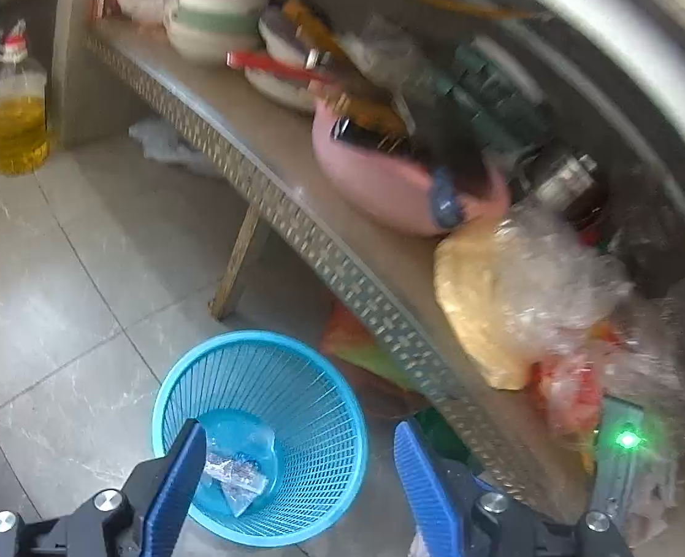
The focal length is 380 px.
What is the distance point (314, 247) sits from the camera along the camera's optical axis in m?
0.413

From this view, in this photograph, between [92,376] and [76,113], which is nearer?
[92,376]

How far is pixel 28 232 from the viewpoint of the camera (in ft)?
1.900

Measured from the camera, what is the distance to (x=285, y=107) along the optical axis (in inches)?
20.27

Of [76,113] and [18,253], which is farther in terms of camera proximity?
[76,113]

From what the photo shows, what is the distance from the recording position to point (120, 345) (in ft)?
1.831

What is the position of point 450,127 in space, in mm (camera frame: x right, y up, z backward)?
(139, 194, -441)

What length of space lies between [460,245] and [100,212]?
0.713 meters

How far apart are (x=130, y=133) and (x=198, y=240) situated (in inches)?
16.78

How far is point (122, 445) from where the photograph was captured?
46.8 centimetres

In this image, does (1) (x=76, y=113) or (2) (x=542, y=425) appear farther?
(1) (x=76, y=113)

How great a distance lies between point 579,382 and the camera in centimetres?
32.4

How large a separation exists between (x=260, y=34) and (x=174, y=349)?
554mm

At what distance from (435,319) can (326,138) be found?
23.4 cm

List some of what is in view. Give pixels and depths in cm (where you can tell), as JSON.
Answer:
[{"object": "pink basin", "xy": [388, 181], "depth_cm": 36.6}, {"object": "blue mesh wastebasket", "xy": [296, 408]}, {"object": "oil bottle", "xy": [17, 120], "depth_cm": 55.6}, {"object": "perforated metal shelf", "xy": [357, 286], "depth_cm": 39.7}]

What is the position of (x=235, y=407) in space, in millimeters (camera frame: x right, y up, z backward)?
(-169, -204, -559)

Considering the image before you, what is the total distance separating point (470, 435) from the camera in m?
0.374

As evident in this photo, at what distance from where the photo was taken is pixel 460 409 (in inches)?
14.57
